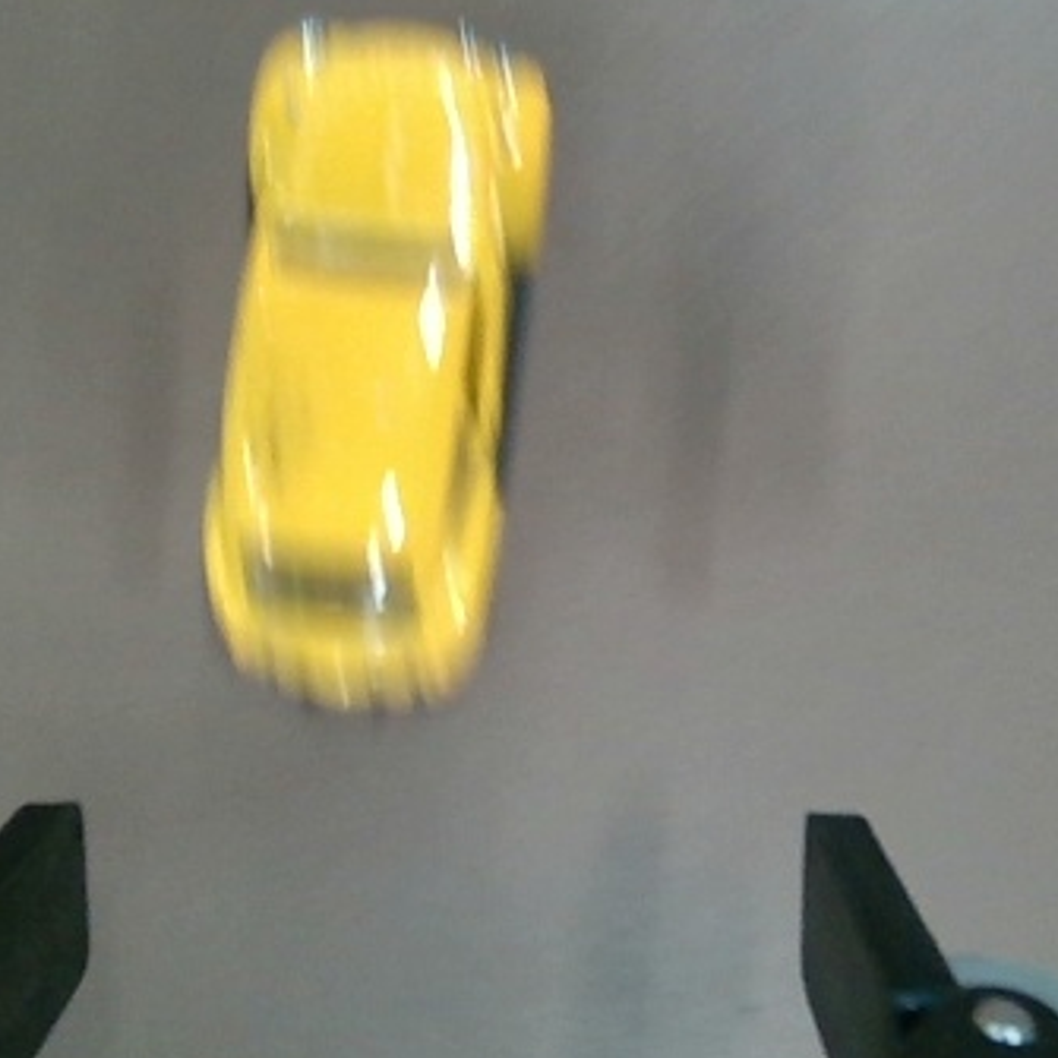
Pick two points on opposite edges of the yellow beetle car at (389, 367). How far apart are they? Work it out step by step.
Real size ≈ 3.8 cm
Endpoints: (233, 350), (509, 381)
Size in the image = √((509 − 233)² + (381 − 350)²) = 278 px
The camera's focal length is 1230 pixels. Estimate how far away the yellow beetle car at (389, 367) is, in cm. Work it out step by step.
Distance from the camera = focal length × real size ÷ size in the image = 1230 × 3.8 ÷ 278 = 16.8 cm
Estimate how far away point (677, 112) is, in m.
0.207
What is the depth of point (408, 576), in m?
0.159
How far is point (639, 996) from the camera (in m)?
0.211
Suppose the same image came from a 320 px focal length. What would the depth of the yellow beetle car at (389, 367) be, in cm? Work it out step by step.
Distance from the camera = focal length × real size ÷ size in the image = 320 × 3.8 ÷ 278 = 4.4 cm
